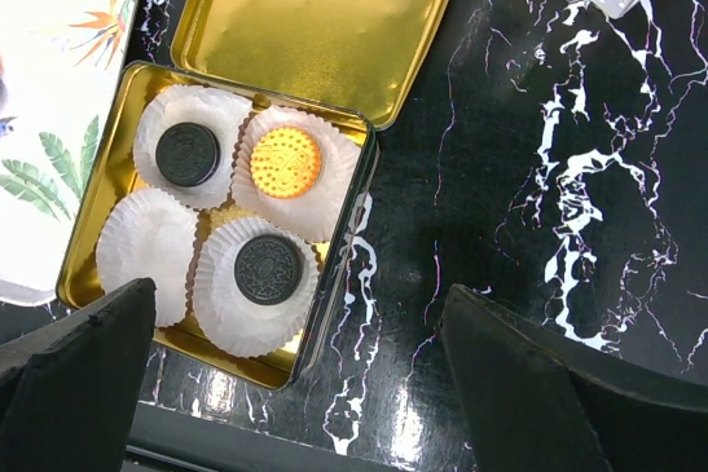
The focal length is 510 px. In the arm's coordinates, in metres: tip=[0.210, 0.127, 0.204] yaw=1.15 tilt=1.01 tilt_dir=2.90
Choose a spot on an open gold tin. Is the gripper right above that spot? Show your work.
Open gold tin: pixel (127, 133)
Going straight down, the gripper lands at: (376, 289)
Offset right in the picture ≈ -0.165 m
Offset up in the picture ≈ 0.108 m
Picture right, in the arm's axes = (cos(yaw), sin(yaw)) = (cos(1.15), sin(1.15)) = (0.408, 0.913)
Picture up, in the arm's axes = (-sin(yaw), cos(yaw)) = (-0.913, 0.408)
Move = offset right × picture right + offset up × picture up = -0.165 × (0.408, 0.913) + 0.108 × (-0.913, 0.408) = (-0.166, -0.107) m
Target = tip + move = (0.210, 0.127) + (-0.166, -0.107) = (0.044, 0.020) m
Distance to move = √((-0.166)² + (-0.107)²) = 0.197 m
Lined up (within 0.02 m)? 0.197 ≥ 0.02, so no
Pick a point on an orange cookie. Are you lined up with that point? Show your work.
Orange cookie: pixel (284, 163)
Going straight down, the gripper lands at: (376, 289)
Offset right in the picture ≈ -0.056 m
Offset up in the picture ≈ 0.083 m
Picture right, in the arm's axes = (cos(yaw), sin(yaw)) = (cos(1.15), sin(1.15)) = (0.408, 0.913)
Picture up, in the arm's axes = (-sin(yaw), cos(yaw)) = (-0.913, 0.408)
Move = offset right × picture right + offset up × picture up = -0.056 × (0.408, 0.913) + 0.083 × (-0.913, 0.408) = (-0.099, -0.017) m
Target = tip + move = (0.210, 0.127) + (-0.099, -0.017) = (0.111, 0.110) m
Distance to move = √((-0.099)² + (-0.017)²) = 0.100 m
Lined up (within 0.02 m)? 0.100 ≥ 0.02, so no
